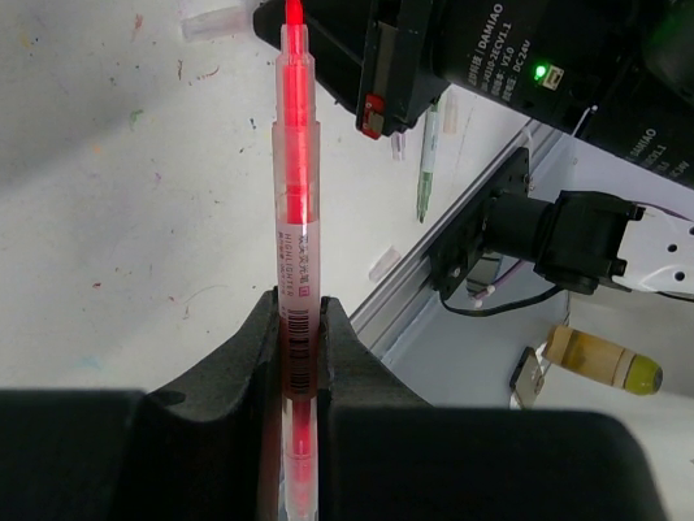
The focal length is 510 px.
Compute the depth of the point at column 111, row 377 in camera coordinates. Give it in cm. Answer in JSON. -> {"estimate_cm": 25.0}
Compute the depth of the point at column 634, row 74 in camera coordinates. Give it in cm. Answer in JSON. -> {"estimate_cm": 14.8}
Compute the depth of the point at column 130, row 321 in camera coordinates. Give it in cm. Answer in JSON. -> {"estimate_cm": 25.0}
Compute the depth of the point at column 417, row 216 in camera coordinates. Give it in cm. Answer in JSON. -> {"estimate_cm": 43.9}
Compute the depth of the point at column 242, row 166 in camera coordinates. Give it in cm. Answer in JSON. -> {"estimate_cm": 27.7}
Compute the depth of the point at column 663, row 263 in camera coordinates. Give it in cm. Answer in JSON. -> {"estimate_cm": 40.8}
